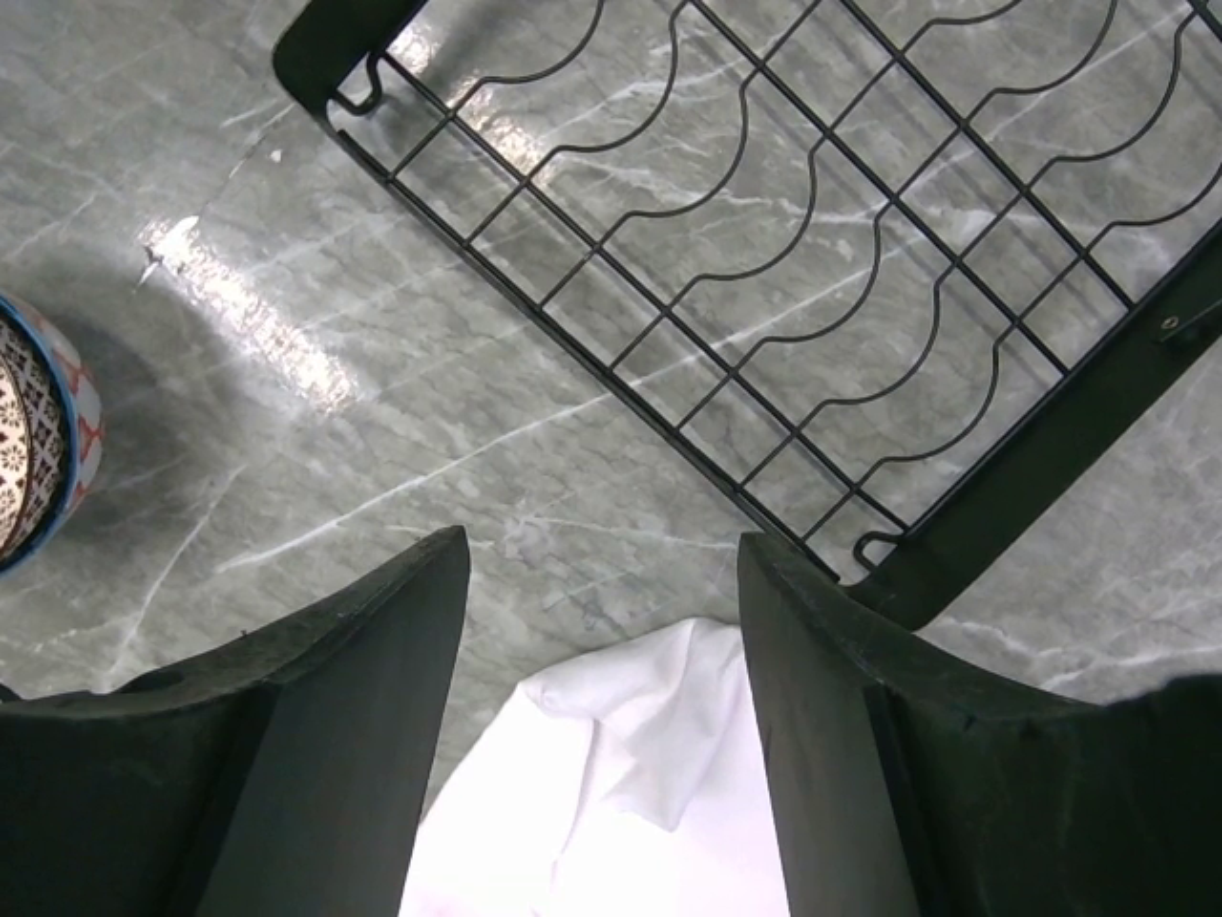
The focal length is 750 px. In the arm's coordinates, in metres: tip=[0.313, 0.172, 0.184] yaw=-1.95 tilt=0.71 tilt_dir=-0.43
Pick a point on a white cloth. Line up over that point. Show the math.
White cloth: at (608, 797)
Going straight down, the gripper lands at: (600, 432)
Gap right in the picture ~ 0.002 m
Gap up in the picture ~ -0.168 m
Picture right, in the arm's axes = (cos(yaw), sin(yaw)) = (cos(-1.95), sin(-1.95)) = (-0.370, -0.929)
Picture up, in the arm's axes = (-sin(yaw), cos(yaw)) = (0.929, -0.370)
Move = gap right * picture right + gap up * picture up = 0.002 * (-0.370, -0.929) + (-0.168) * (0.929, -0.370) = (-0.157, 0.060) m
New position = tip + move = (0.313, 0.172) + (-0.157, 0.060) = (0.156, 0.232) m
Length of the move = sqrt((-0.157)**2 + 0.060**2) = 0.168 m
Lined up before the move (within 0.02 m)? 0.168 >= 0.02, so no
